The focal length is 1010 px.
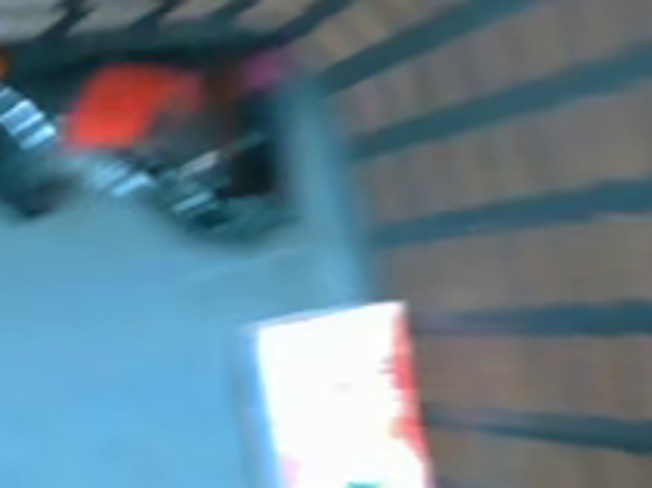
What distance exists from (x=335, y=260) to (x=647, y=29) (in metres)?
0.172

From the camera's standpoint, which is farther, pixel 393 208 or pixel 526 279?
pixel 393 208

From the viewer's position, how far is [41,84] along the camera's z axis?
339 mm

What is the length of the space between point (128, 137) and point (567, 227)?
14.8 cm

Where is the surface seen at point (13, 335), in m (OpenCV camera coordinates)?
(-0.112, 0.033, 0.351)

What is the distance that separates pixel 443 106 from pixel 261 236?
0.092m

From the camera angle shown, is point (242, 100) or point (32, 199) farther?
point (242, 100)

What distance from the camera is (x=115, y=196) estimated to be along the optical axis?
14.64 inches

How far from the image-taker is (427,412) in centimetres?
39.5

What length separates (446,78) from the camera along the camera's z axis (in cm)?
34.5

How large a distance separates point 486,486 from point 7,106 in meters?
0.214

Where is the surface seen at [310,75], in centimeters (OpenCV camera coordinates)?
(-0.7, -6.8, 40.5)

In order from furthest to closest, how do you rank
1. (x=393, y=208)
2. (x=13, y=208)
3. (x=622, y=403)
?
1. (x=393, y=208)
2. (x=13, y=208)
3. (x=622, y=403)

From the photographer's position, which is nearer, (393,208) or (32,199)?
(32,199)

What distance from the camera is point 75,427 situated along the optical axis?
359mm

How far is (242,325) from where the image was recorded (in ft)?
1.282

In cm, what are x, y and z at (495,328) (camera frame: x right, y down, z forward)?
(5.7, 2.9, 35.9)

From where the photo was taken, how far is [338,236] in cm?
41.2

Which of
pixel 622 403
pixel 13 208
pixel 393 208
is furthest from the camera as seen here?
pixel 393 208

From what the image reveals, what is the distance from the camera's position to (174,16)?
360mm

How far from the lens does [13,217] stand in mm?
353

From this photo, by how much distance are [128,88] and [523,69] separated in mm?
137

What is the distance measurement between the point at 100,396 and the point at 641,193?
0.196 meters
